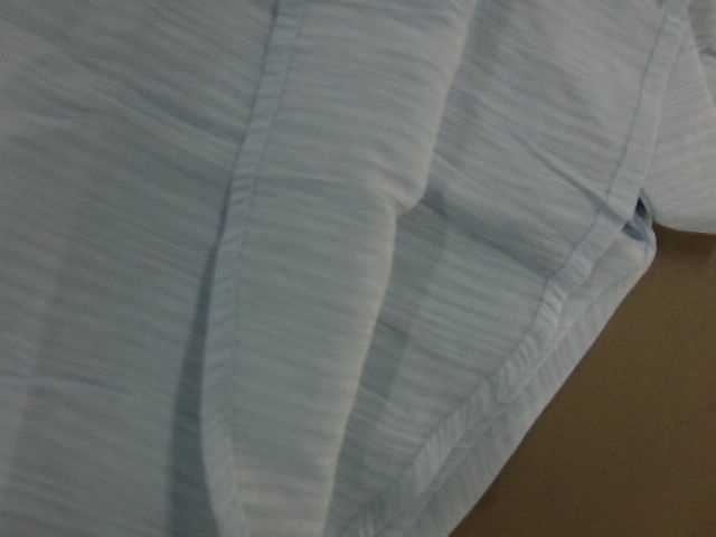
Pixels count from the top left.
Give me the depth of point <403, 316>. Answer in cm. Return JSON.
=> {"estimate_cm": 16.1}
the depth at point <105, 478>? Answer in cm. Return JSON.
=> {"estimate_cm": 14.1}
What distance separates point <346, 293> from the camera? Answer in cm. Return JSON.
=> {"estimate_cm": 15.7}
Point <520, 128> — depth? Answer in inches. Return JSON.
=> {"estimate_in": 6.6}
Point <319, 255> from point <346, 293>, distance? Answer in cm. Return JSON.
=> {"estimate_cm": 1.4}
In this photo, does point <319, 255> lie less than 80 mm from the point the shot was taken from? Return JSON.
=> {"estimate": false}
